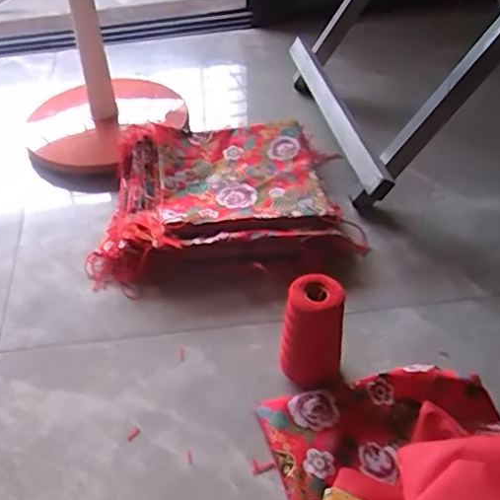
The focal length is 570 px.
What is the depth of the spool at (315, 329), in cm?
55.7
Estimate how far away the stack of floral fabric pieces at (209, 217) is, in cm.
78.1
